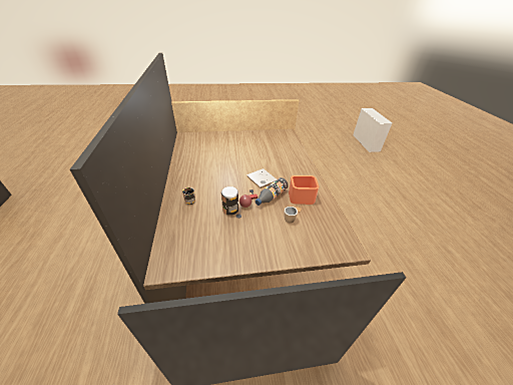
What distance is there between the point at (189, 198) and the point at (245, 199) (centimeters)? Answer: 25.4
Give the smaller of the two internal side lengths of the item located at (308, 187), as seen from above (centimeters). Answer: 8.6
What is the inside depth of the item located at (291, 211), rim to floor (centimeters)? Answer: 4.7
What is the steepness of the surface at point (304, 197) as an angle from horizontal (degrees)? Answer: 90
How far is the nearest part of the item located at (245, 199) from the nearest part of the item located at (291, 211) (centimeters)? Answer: 15.6
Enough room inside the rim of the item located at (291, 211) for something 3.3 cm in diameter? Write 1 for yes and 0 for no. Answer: 1
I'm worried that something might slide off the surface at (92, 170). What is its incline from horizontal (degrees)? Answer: 90
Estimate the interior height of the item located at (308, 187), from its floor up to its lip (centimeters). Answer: 8.6
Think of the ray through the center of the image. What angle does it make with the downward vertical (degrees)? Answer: 50
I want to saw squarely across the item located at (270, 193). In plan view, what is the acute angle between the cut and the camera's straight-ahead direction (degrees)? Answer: 49
